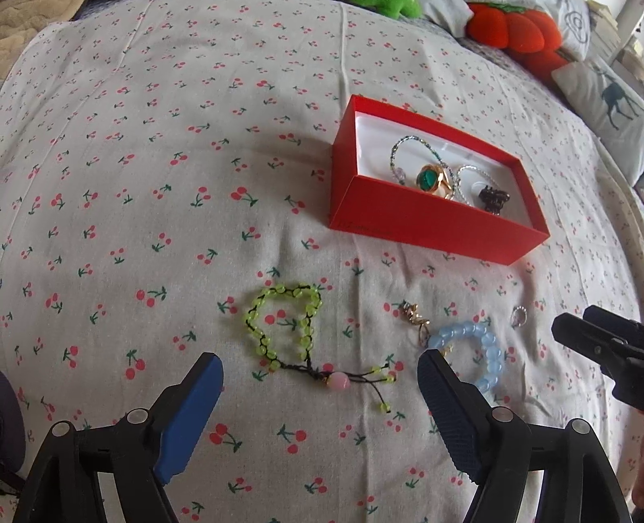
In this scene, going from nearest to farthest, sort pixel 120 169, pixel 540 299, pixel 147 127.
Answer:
pixel 120 169
pixel 147 127
pixel 540 299

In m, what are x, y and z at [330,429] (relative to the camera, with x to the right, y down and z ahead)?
(0.004, 0.088, 0.147)

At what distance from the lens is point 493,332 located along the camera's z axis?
0.204 metres

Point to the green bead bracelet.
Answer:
[283, 326]

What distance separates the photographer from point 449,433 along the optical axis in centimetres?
7.2

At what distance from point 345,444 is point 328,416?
19 mm

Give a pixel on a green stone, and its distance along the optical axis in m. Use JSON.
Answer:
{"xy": [433, 180], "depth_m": 0.186}

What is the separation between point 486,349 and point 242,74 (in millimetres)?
348

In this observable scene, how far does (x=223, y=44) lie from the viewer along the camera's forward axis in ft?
0.905

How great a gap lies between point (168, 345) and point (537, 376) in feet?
0.909

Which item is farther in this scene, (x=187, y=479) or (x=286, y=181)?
(x=286, y=181)

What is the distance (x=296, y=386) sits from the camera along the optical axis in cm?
15.6

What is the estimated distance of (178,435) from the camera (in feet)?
0.226

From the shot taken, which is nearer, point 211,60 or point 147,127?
point 147,127

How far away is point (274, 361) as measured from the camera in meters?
0.158

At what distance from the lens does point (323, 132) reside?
0.244 meters

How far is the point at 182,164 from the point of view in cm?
19.4

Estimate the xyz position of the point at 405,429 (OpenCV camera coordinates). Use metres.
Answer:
(0.050, 0.096, 0.155)

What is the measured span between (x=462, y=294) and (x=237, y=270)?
16.5 centimetres
